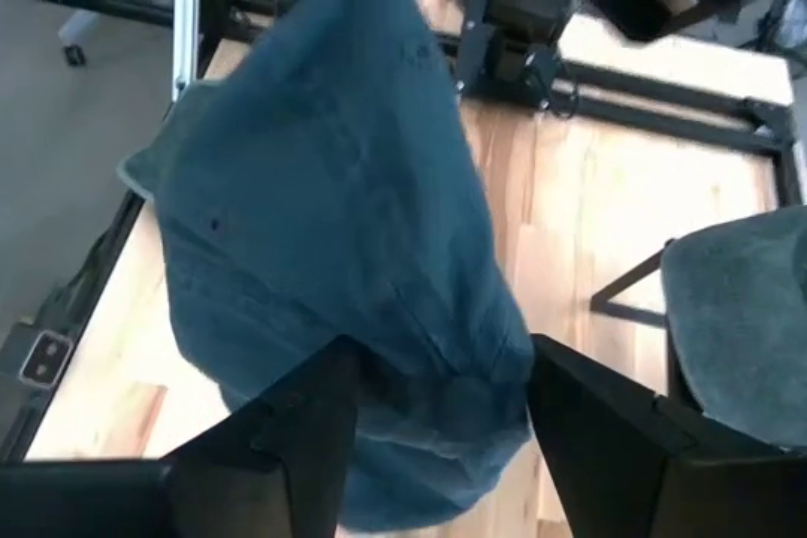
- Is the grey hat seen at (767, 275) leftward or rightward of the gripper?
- right
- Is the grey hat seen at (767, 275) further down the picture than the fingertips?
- no
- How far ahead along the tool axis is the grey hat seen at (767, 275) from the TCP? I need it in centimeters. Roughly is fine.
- ~20 cm
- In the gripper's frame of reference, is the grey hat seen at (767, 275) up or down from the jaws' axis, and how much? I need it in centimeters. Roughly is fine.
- 6 cm down
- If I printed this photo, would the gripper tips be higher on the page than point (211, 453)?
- yes
